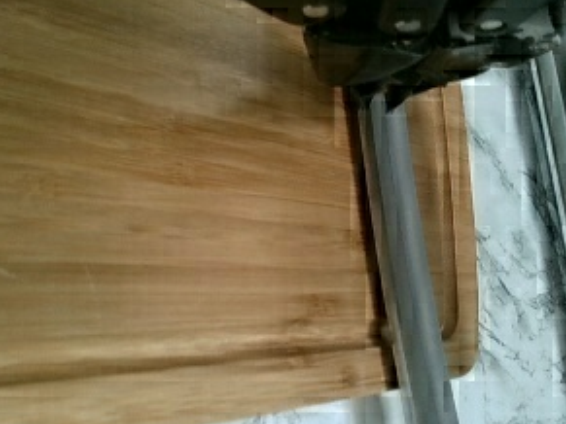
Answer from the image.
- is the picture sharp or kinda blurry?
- it's fairly soft and blurry, with little fine detail.
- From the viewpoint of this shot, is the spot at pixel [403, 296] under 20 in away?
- yep
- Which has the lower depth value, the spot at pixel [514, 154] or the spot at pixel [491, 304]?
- the spot at pixel [491, 304]
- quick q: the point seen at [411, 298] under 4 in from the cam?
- nope
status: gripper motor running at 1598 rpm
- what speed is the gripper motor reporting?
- 1598 rpm
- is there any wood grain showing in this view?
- yes, there is
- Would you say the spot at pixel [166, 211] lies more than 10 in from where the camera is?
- nope
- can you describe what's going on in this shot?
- a wooden board with a groove near its edge lies on a pale surface with dark marble-like veins. a long grey strip, possibly a blade, stretches across the right part of the board from a black object at the top.
